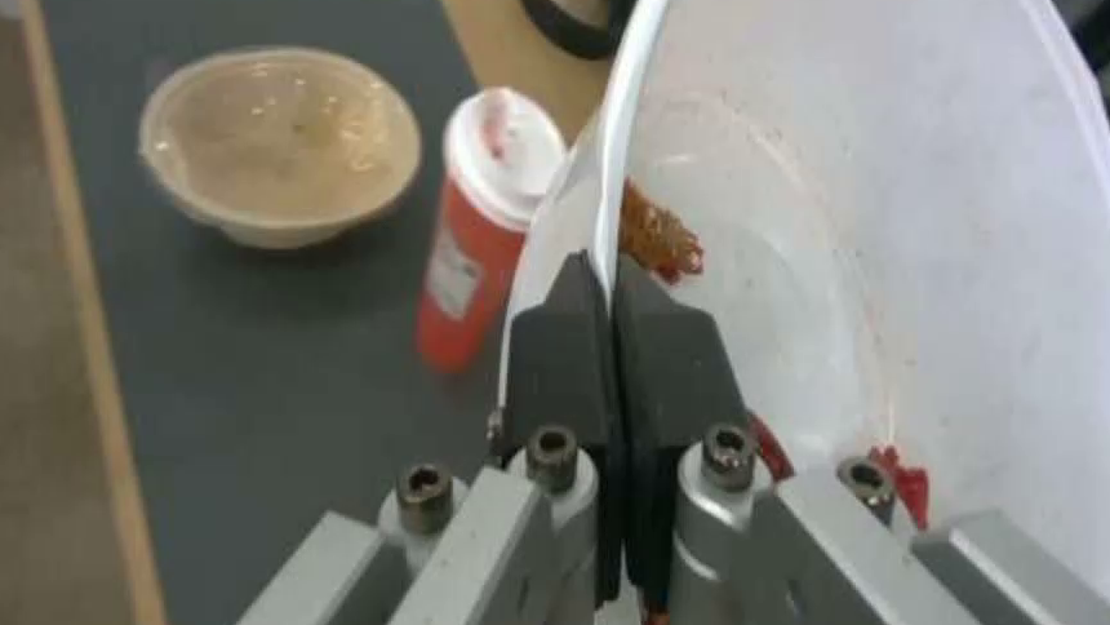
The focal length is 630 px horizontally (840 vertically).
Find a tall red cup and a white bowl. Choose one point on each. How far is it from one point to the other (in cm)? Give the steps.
Tall red cup: at (501, 141), depth ≈ 41.7 cm
White bowl: at (282, 147), depth ≈ 56.6 cm
Difference in the image plane ≈ 21.2 cm
Depth difference = 56.6 - 41.7 = 14.9 cm
Straight-line distance = √(difference in the image plane² + depth difference²) = √(21.2² + 14.9²) = 25.9 cm
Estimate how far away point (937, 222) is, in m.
0.23
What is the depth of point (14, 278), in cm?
119.4
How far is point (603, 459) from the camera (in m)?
0.09
